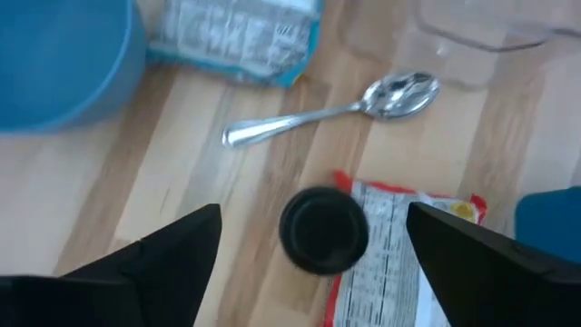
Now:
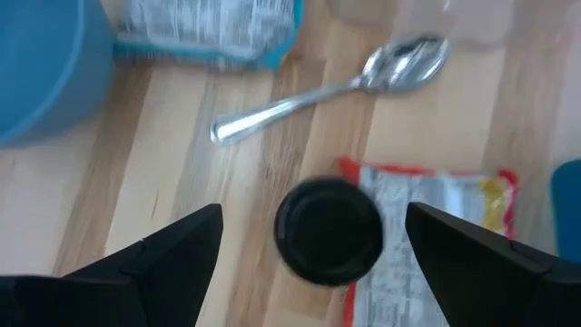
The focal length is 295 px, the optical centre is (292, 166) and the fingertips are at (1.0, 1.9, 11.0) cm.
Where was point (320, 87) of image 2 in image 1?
[324, 107]
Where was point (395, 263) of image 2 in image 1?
[374, 267]
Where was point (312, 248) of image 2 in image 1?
[309, 244]
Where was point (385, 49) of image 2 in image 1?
[383, 81]
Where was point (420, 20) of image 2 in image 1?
[418, 59]
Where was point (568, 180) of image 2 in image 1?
[531, 210]
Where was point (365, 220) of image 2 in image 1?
[355, 226]
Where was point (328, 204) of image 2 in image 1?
[325, 210]
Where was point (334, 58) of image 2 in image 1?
[339, 83]
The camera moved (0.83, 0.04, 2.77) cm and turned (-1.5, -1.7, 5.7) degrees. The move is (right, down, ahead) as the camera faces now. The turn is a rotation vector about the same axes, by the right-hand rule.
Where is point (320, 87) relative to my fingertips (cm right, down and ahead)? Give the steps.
Match in image 1: (324, 107)
Lens distortion: small
Without the rotation = (324, 107) rotated by (1.5, 1.7, -5.7) degrees = (327, 95)
Disparity in y = 95 - 87 = 8 px, too small to triangulate
Depth ≈ 23.0 cm
Right of the camera = (x - centre x) · depth / focal length = (320 - 292) · 23.0 / 295 = 2.2 cm
Down from the camera = (y - centre y) · depth / focal length = (87 - 166) · 23.0 / 295 = -6.2 cm
Offset = (right, down, depth) - fingertips = (2.2, -6.2, 23.0) - (1.0, 1.9, 11.0) = (1.2, -8.1, 12.0) cm
Between the fingers? no
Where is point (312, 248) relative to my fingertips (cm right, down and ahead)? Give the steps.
Match in image 1: (309, 244)
Lens distortion: small
Without the rotation = (309, 244) rotated by (1.5, 1.7, -5.7) degrees = (325, 233)
Disparity in y = 233 - 248 = -15 px
Pixels from centre = 233 - 166 = 67 px
Depth = (focal length · move down - pixels from centre · move ahead) / disparity = (295 · 0.04 - 67 · 2.77) / (-15) = (11.8 - 185.59) / (-15) = -173.79 / (-15) = 11.6 cm
Right of the camera = (x - centre x) · depth / focal length = (312 - 292) · 11.6 / 295 = 0.8 cm
Down from the camera = (y - centre y) · depth / focal length = (248 - 166) · 11.6 / 295 = 3.2 cm
Offset = (right, down, depth) - fingertips = (0.8, 3.2, 11.6) - (1.0, 1.9, 11.0) = (-0.2, 1.3, 0.6) cm
Between the fingers? maybe
